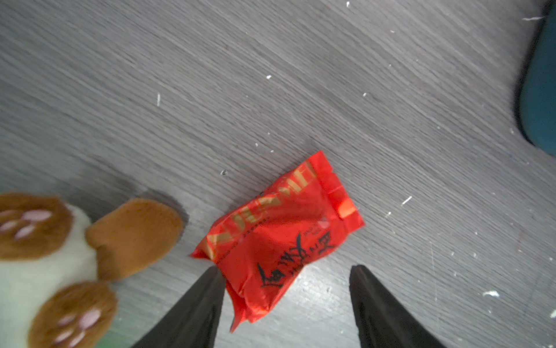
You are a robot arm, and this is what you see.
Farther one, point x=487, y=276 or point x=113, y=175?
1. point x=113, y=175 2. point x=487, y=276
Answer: 2
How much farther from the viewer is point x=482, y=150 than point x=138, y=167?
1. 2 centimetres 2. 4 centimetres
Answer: 2
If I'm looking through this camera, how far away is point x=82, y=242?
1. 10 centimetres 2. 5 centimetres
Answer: 1
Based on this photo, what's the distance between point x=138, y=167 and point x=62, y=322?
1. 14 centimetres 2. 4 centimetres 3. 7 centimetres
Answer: 3
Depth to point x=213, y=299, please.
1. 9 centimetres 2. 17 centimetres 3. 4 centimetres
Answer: 1
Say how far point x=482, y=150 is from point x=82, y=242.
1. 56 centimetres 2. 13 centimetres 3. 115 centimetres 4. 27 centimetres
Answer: 4
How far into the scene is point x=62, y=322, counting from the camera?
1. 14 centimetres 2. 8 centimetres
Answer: 2
